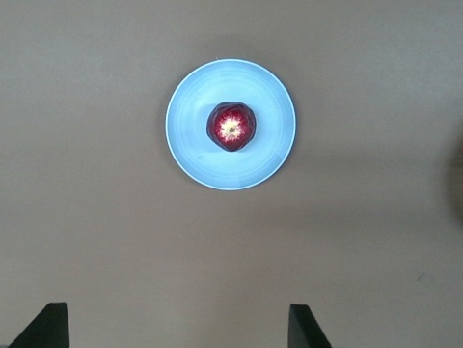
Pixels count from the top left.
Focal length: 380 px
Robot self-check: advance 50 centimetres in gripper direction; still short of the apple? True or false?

False

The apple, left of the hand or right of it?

Right, that's it.

